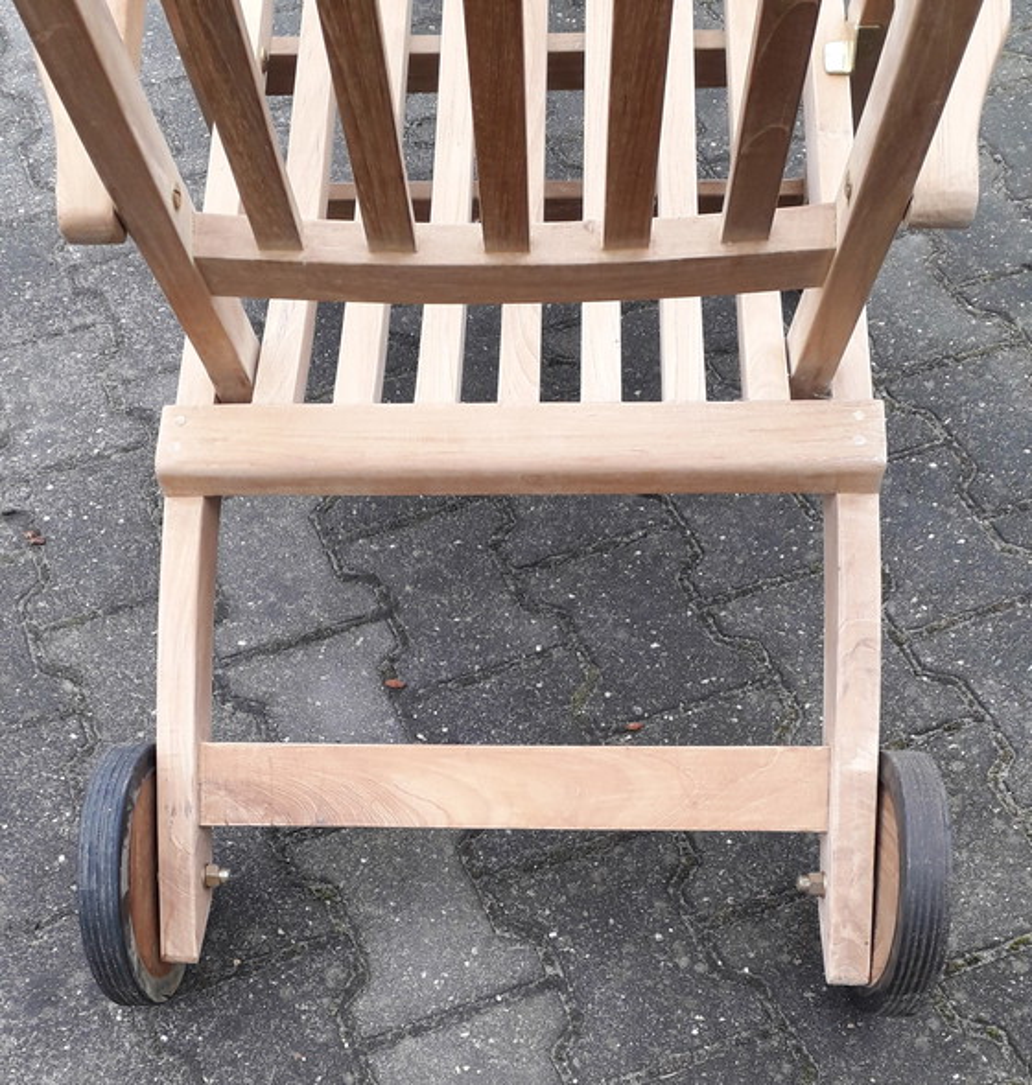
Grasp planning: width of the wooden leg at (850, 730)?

0.04 m

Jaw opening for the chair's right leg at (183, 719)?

0.04 m

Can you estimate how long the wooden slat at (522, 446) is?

0.55 m

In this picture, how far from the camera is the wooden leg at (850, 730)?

1.77 m

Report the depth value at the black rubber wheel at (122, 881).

1.74 m

